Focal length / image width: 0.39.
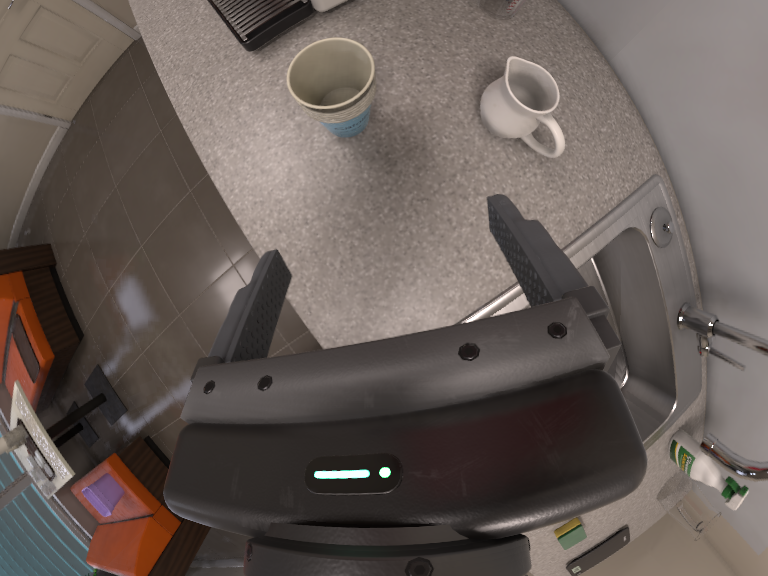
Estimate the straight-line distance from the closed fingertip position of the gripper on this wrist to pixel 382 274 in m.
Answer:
0.211

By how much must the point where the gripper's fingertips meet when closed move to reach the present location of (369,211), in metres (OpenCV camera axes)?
(-0.016, -0.065, 0.198)

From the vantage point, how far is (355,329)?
0.376 metres

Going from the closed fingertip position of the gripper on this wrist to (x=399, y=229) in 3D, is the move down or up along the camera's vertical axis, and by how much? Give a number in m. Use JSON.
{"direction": "up", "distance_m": 0.043}

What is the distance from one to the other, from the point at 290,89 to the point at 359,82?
0.312 ft

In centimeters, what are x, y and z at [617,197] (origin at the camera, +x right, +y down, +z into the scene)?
(34.4, -13.3, 33.7)

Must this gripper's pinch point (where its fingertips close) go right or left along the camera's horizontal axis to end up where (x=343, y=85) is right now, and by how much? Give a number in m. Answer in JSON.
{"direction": "left", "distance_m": 0.045}

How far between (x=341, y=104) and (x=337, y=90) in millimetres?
109

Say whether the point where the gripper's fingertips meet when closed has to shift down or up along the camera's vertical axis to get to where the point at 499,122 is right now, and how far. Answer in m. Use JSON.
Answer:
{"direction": "up", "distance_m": 0.156}

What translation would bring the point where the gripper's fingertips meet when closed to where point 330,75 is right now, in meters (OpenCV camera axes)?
(-0.056, -0.202, 0.112)

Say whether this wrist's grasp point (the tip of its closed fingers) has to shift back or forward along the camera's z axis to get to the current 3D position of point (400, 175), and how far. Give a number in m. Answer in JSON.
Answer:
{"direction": "forward", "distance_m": 0.190}

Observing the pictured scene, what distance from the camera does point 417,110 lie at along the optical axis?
32.7 cm

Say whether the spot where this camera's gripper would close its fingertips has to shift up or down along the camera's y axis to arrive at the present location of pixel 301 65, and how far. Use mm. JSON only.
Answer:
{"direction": "up", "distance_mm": 183}

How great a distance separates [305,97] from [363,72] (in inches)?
2.49

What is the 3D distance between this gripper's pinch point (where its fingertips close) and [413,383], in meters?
0.103

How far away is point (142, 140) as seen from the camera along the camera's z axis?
116.5cm

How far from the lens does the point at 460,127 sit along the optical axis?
12.97 inches

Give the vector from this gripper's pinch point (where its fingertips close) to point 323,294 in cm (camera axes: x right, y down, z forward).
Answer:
(-7.4, 3.4, 21.6)

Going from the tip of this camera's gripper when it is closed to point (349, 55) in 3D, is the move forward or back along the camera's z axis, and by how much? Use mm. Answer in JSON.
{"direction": "forward", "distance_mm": 77}

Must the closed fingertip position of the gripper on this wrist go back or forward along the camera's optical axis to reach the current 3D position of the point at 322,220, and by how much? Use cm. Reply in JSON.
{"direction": "forward", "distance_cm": 20.1}
